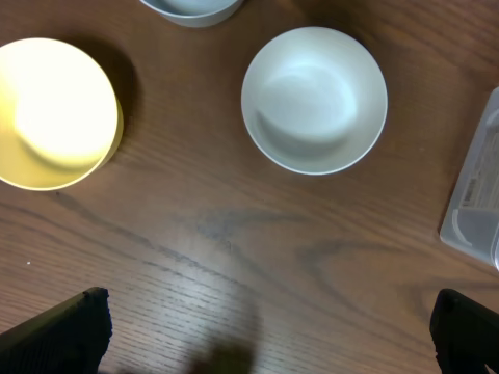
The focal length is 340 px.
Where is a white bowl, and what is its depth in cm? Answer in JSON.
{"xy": [313, 94], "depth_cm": 31.7}
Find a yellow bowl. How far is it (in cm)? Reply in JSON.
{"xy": [41, 109], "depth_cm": 30.3}
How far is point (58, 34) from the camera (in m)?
0.306
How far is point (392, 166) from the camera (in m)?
0.325
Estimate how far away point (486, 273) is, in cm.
33.3
